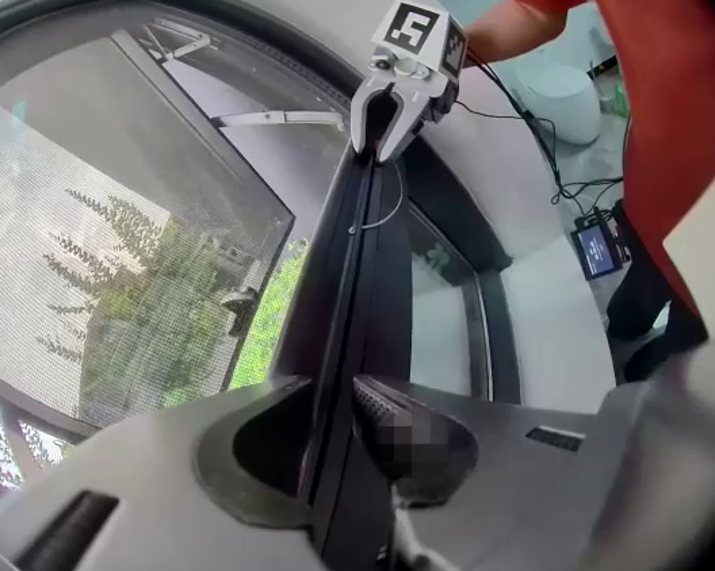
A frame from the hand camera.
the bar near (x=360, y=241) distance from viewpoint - 0.153 m.
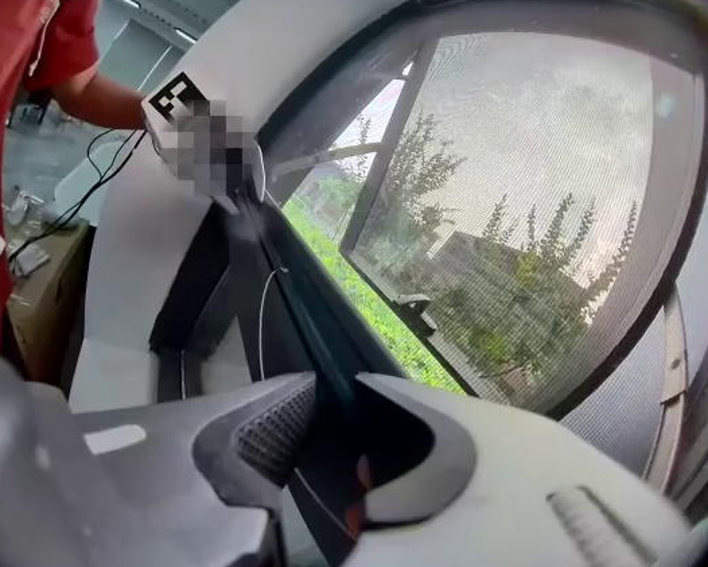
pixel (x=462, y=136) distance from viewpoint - 0.378 m.
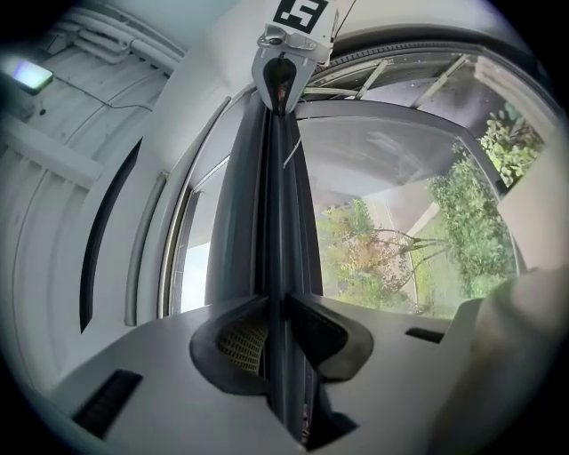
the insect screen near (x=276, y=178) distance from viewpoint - 0.142 m.
